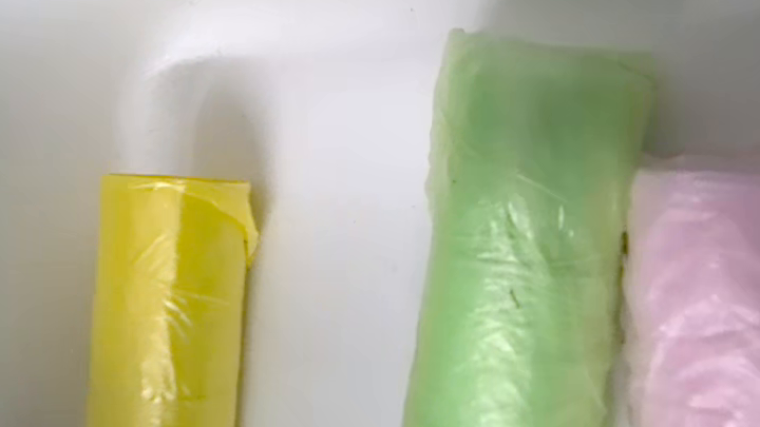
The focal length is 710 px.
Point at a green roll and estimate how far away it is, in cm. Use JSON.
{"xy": [511, 351], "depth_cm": 14.9}
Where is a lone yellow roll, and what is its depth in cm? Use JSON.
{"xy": [165, 338], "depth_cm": 21.1}
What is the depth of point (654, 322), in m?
0.143
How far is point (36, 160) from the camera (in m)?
0.233
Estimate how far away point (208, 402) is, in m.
0.220
